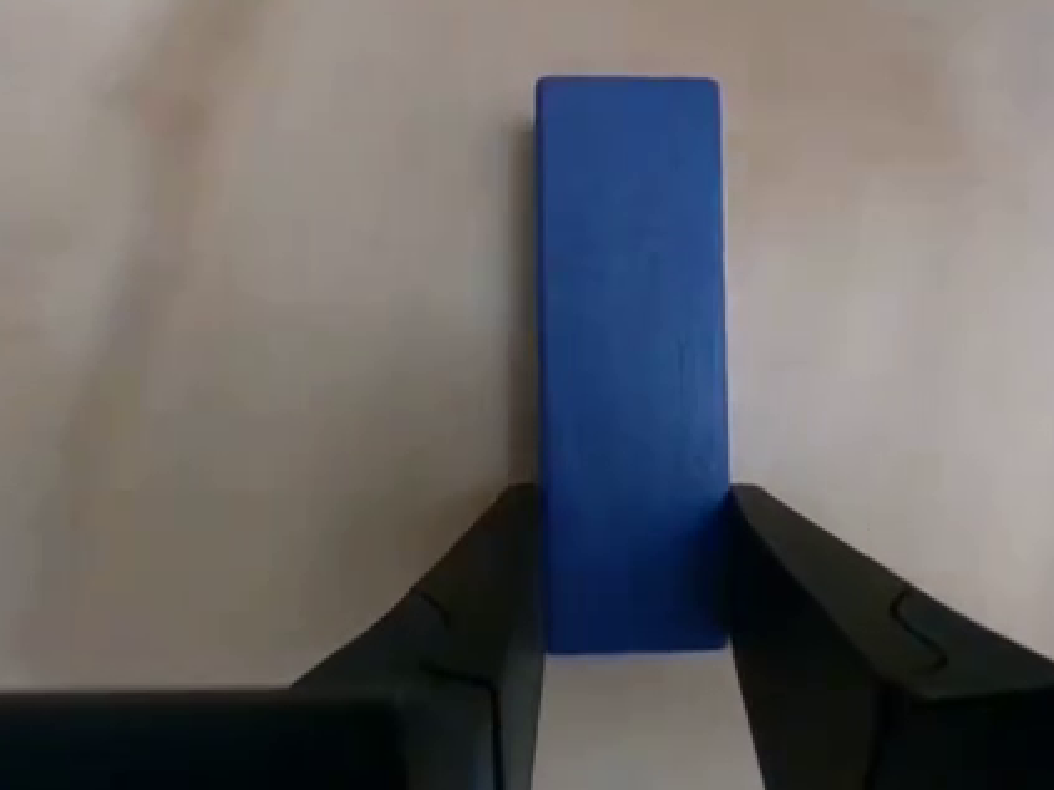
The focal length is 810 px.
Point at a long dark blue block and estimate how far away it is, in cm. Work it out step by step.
Location: (629, 130)
Endpoints: (628, 79), (638, 650)
Apparent size = sqrt((638 - 628)^2 + (650 - 79)^2) = 571 px
Actual size: about 7.5 cm
Distance from the camera = focal length * actual size / apparent size = 810 * 7.5 / 571 = 10.6 cm
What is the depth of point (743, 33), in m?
0.12
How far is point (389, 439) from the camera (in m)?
0.11
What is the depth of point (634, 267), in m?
0.11
